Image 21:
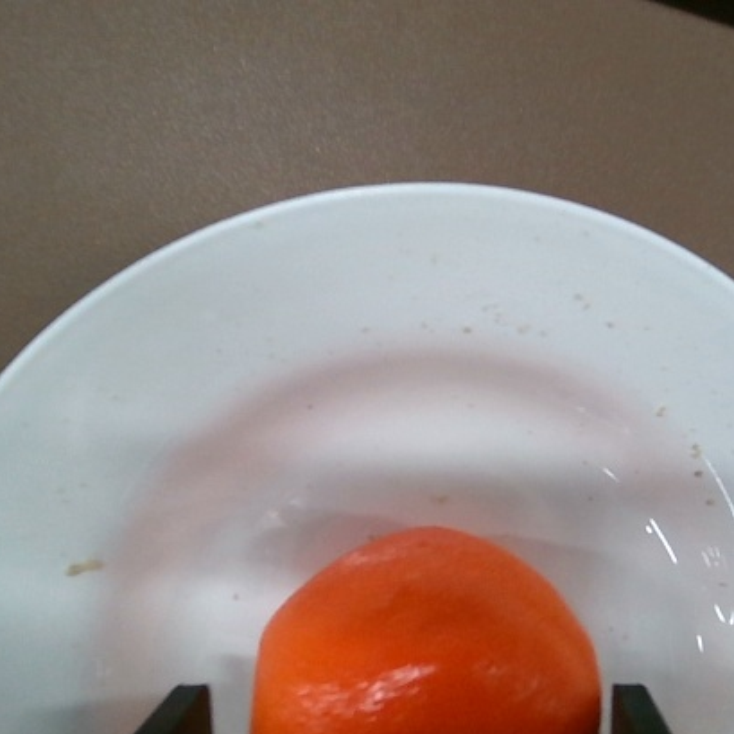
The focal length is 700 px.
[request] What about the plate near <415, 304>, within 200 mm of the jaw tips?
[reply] Yes
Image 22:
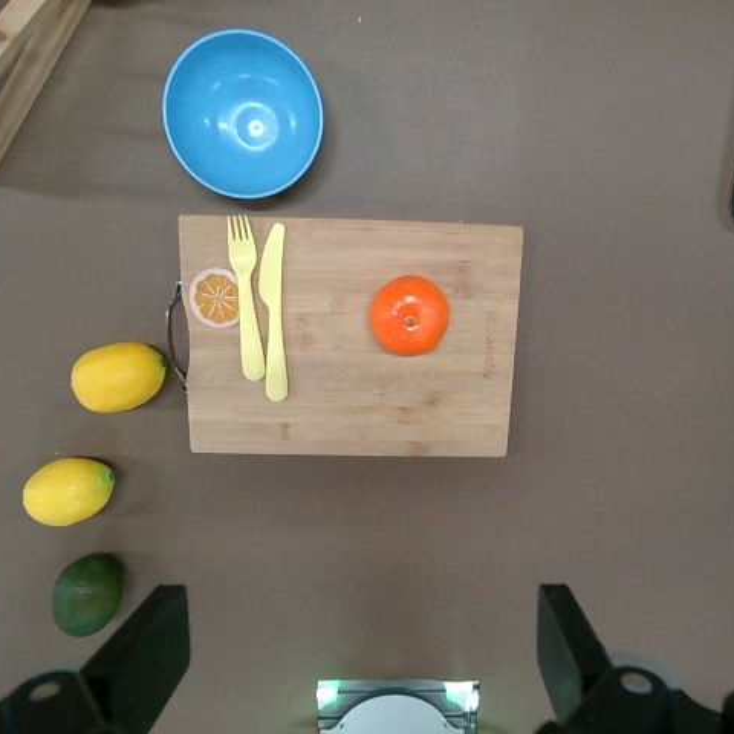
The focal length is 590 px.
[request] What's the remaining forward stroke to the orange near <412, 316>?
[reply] 380 mm
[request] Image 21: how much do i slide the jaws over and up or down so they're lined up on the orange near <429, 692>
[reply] 6 mm right, then 23 mm up
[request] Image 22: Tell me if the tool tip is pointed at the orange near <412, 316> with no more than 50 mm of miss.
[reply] No
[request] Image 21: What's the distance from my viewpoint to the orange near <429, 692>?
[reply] 119 mm
